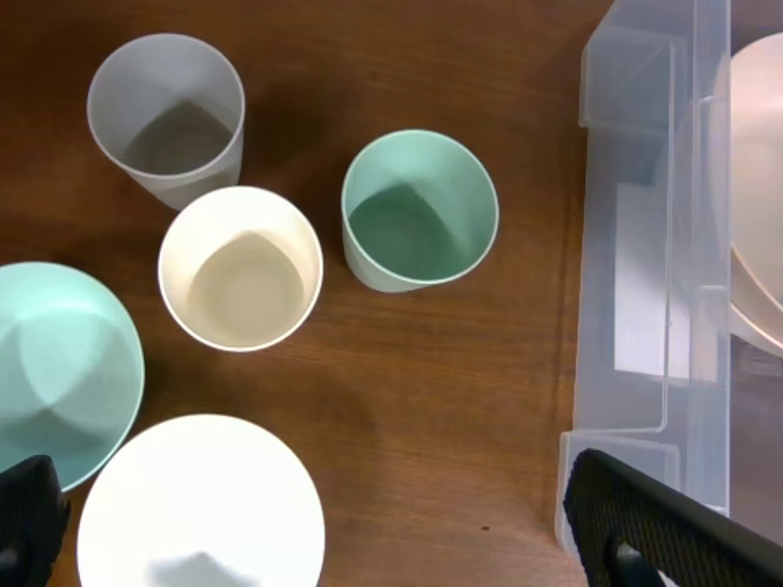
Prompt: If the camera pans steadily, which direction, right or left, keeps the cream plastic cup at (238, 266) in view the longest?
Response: Left.

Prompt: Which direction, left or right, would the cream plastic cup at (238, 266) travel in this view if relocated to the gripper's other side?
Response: Right.

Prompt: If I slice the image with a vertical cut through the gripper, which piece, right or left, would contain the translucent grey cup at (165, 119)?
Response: Left.

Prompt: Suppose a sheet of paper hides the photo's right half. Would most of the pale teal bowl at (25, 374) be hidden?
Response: No.

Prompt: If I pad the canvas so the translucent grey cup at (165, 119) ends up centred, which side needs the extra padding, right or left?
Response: Left.

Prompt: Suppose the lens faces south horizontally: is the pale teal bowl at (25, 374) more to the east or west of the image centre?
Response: East.

